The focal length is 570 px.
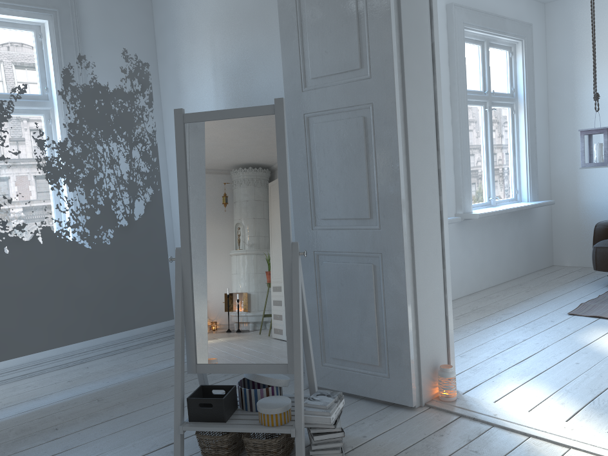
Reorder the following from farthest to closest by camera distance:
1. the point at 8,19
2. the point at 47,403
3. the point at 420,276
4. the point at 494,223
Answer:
the point at 494,223 > the point at 8,19 > the point at 47,403 > the point at 420,276

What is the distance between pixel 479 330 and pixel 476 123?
7.18 ft

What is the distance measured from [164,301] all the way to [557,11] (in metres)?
5.01

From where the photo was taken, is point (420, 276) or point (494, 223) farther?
point (494, 223)

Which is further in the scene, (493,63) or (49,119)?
(493,63)

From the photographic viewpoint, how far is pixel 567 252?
20.3 ft

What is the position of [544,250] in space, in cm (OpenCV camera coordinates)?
(260, 25, 617)

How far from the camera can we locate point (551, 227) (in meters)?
6.27

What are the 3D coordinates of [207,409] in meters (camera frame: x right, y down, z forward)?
(-0.40, 0.75, 2.37)

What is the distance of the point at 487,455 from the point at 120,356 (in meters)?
2.68

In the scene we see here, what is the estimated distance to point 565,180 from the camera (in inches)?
241

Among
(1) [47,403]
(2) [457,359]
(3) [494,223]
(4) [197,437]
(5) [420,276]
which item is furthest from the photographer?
(3) [494,223]

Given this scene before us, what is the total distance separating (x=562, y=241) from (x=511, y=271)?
0.96 metres

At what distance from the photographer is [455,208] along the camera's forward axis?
16.4 ft

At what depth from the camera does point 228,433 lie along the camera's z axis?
7.72 feet

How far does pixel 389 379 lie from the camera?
282 centimetres

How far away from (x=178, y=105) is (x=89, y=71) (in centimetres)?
64

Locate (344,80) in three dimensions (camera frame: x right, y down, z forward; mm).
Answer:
(200, -720, 2786)

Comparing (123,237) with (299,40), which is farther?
(123,237)

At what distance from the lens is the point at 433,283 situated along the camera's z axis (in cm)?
285

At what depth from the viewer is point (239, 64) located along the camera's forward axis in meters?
3.60

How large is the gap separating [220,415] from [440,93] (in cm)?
184

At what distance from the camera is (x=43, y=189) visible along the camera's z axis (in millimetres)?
3920
